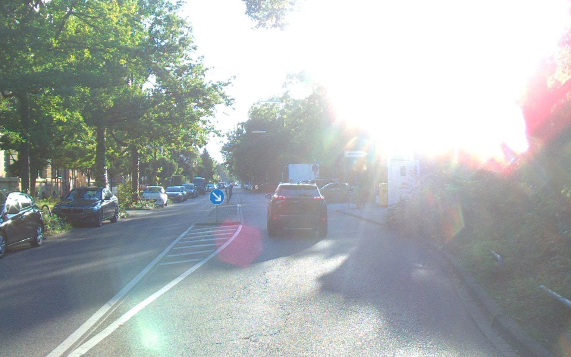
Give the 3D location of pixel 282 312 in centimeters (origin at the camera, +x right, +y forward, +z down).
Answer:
(-3, 734, 156)

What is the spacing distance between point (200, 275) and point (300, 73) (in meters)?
38.3

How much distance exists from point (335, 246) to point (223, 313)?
7959 millimetres

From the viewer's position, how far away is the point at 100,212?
2344cm

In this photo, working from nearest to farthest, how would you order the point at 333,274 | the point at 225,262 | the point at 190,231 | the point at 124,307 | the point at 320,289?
the point at 124,307
the point at 320,289
the point at 333,274
the point at 225,262
the point at 190,231

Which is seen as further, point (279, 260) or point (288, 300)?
point (279, 260)

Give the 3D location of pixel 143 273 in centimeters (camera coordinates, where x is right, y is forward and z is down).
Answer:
(-244, 1036, 156)

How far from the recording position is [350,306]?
25.2 ft

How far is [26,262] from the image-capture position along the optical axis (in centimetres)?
1266

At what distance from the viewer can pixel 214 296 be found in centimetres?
825

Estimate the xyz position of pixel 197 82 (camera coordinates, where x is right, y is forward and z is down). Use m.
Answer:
(-5.37, 36.97, -5.58)

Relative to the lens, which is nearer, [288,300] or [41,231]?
[288,300]

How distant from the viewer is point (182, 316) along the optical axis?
7.01 meters

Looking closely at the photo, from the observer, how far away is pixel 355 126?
4753 centimetres

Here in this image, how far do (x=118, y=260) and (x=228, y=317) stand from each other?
19.6 feet

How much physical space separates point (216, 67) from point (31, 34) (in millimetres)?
26288

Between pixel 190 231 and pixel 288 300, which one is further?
pixel 190 231

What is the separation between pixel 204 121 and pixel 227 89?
460cm

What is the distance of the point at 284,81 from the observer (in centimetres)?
4891

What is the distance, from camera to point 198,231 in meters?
19.3

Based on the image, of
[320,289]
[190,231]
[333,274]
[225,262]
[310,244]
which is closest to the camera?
[320,289]

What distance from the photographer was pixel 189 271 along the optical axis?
10.6m

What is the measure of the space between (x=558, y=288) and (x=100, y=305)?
17.7 ft
